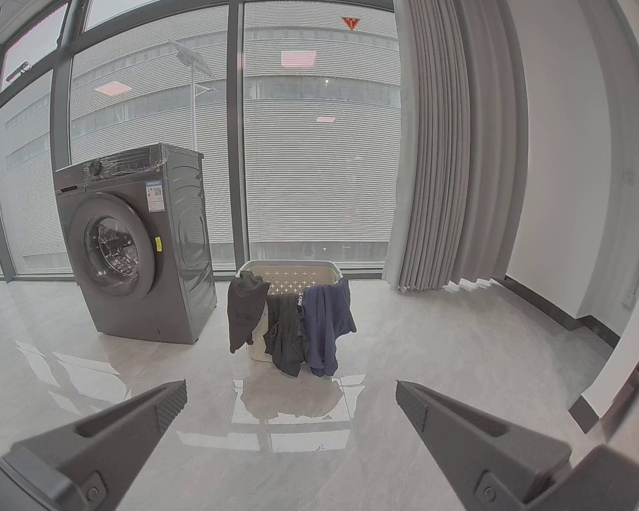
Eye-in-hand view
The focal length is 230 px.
Seen from the camera, which is farther off, the spot at pixel (330, 237) or the spot at pixel (111, 243)? The spot at pixel (330, 237)
Is the spot at pixel (212, 87) or the spot at pixel (263, 379) the nearer one? The spot at pixel (263, 379)
How far is the spot at pixel (111, 243) located from the spot at pixel (373, 235)? 1.580 m
